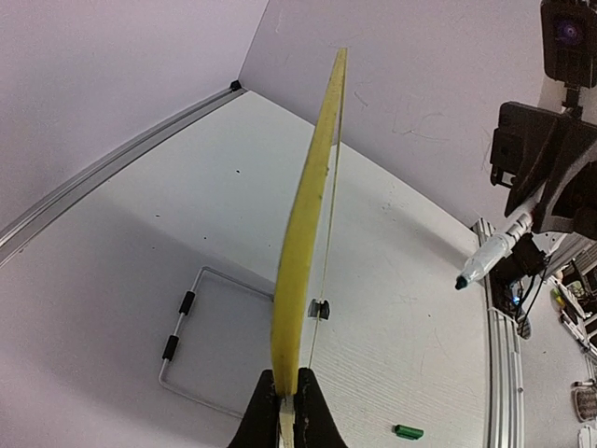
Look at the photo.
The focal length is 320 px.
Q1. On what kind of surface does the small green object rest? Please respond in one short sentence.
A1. It rests on a flat, white surface.

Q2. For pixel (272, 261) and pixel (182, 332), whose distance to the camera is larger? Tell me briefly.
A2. Depth comparison of pixel (272, 261) and pixel (182, 332): the farther is pixel (272, 261).

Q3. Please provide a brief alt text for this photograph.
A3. Robot gripper above a white work surface

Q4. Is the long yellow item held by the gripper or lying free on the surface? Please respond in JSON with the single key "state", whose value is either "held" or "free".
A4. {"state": "held"}

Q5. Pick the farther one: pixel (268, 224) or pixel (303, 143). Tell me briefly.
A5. Of pixel (268, 224) and pixel (303, 143), the more distant from the viewpoint is pixel (303, 143).

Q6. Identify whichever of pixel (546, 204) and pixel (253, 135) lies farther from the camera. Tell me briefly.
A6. Between pixel (546, 204) and pixel (253, 135), the one lying at greater depth is pixel (253, 135).

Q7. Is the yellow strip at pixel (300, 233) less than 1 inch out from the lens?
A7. no

